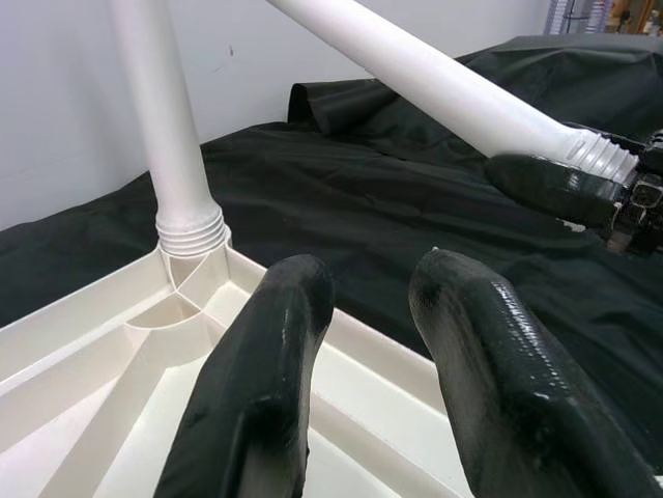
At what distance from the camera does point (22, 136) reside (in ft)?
1.192

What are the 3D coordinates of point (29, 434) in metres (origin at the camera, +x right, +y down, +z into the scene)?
(-0.146, 0.090, 0.198)

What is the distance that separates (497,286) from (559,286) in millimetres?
260

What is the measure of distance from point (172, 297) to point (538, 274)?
0.256 meters

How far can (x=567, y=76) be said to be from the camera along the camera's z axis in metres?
0.521

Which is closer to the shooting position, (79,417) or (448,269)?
(448,269)

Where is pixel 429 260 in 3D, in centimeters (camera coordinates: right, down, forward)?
(2.0, 0.3, 9.0)

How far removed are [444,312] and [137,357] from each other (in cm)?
20.1

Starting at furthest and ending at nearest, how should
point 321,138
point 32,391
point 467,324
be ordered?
point 321,138 → point 32,391 → point 467,324

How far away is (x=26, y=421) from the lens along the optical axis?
0.651ft

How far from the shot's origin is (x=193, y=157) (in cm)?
27.1

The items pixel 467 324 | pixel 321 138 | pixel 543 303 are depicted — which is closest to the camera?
pixel 467 324

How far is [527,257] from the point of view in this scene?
0.326m

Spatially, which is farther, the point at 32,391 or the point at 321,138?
the point at 321,138

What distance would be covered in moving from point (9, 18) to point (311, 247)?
0.298 metres

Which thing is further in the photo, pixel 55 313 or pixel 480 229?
pixel 480 229

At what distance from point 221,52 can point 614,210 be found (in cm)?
44.6

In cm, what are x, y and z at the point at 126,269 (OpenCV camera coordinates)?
(-13.4, 1.5, 26.7)

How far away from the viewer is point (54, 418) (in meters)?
0.207

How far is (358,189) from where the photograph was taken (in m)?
0.415

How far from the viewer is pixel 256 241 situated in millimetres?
351

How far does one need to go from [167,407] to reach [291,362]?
19.1 centimetres

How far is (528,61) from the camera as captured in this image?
55.5 cm
